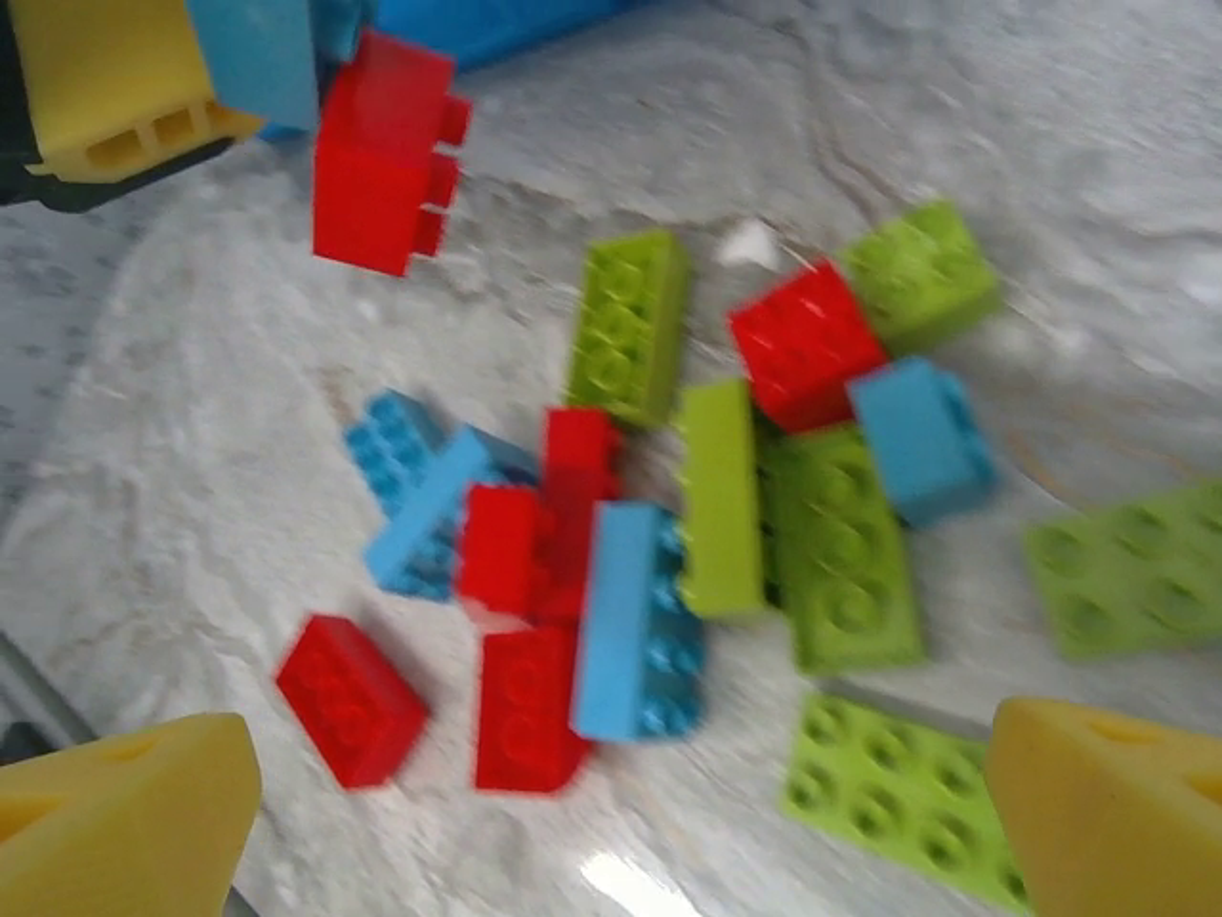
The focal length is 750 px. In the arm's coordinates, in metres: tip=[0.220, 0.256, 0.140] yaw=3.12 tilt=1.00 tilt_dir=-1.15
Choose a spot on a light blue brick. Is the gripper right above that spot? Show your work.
Light blue brick: at (642, 640)
Where the gripper would land: (879, 760)
Error right in the image: about -0.051 m
Error up in the image: about 0.031 m
Image right, in the arm's axes = (cos(yaw), sin(yaw)) = (cos(3.12), sin(3.12)) = (-1.000, 0.022)
Image up, in the arm's axes = (-sin(yaw), cos(yaw)) = (-0.022, -1.000)
Move = error right * image right + error up * image up = -0.051 * (-1.000, 0.022) + 0.031 * (-0.022, -1.000) = (0.050, -0.032) m
Goal = tip + move = (0.220, 0.256) + (0.050, -0.032) = (0.270, 0.224) m
Distance to move = sqrt(0.050^2 + (-0.032)^2) = 0.059 m
Lined up (within 0.02 m)? 0.059 >= 0.02, so no
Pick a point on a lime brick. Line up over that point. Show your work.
Lime brick: at (625, 348)
Where the gripper would land: (879, 760)
Error right in the image: about -0.057 m
Error up in the image: about 0.128 m
Image right, in the arm's axes = (cos(yaw), sin(yaw)) = (cos(3.12), sin(3.12)) = (-1.000, 0.022)
Image up, in the arm's axes = (-sin(yaw), cos(yaw)) = (-0.022, -1.000)
Move = error right * image right + error up * image up = -0.057 * (-1.000, 0.022) + 0.128 * (-0.022, -1.000) = (0.054, -0.129) m
Goal = tip + move = (0.220, 0.256) + (0.054, -0.129) = (0.274, 0.127) m
Distance to move = sqrt(0.054^2 + (-0.129)^2) = 0.140 m
Already lined up (within 0.02 m)? 0.140 >= 0.02, so no
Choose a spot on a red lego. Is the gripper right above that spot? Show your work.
Red lego: at (358, 711)
Where the gripper would land: (879, 760)
Error right in the image: about -0.174 m
Error up in the image: about 0.022 m
Image right, in the arm's axes = (cos(yaw), sin(yaw)) = (cos(3.12), sin(3.12)) = (-1.000, 0.022)
Image up, in the arm's axes = (-sin(yaw), cos(yaw)) = (-0.022, -1.000)
Move = error right * image right + error up * image up = -0.174 * (-1.000, 0.022) + 0.022 * (-0.022, -1.000) = (0.174, -0.026) m
Goal = tip + move = (0.220, 0.256) + (0.174, -0.026) = (0.394, 0.230) m
Distance to move = sqrt(0.174^2 + (-0.026)^2) = 0.176 m
Lined up (within 0.02 m)? 0.176 >= 0.02, so no
